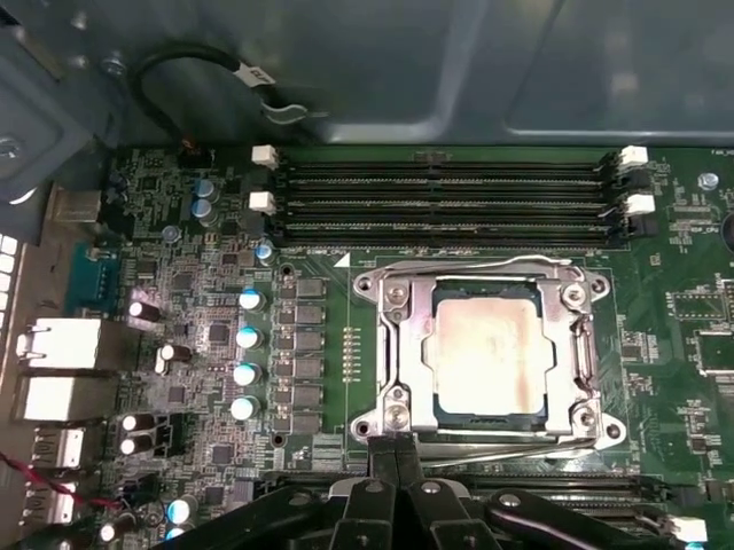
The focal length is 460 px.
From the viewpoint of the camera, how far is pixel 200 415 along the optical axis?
174 millimetres

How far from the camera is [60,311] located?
168mm

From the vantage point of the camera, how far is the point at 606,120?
182 mm

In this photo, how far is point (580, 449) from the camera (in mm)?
168

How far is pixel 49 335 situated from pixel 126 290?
37 millimetres

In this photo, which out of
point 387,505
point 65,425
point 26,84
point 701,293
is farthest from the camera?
point 701,293

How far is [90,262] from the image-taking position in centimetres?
18.1

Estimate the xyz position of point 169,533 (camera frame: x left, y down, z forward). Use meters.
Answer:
(0.070, 0.091, 0.162)

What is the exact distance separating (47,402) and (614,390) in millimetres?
202

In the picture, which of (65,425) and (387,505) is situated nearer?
(387,505)

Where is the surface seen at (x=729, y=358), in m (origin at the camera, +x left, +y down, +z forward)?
(-0.143, 0.031, 0.176)

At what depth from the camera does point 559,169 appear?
0.628 ft

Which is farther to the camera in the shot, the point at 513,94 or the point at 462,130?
the point at 462,130

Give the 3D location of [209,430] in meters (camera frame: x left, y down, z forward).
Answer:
(0.059, 0.057, 0.173)

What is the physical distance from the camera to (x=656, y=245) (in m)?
0.187

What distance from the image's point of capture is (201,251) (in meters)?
0.189

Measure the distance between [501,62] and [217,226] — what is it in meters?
0.126

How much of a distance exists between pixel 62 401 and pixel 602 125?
22.7cm

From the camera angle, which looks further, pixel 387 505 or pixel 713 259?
pixel 713 259

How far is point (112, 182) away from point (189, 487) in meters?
0.128

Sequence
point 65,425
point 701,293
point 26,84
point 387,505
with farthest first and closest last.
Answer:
point 701,293 > point 65,425 > point 26,84 > point 387,505

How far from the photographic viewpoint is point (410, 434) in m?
0.167
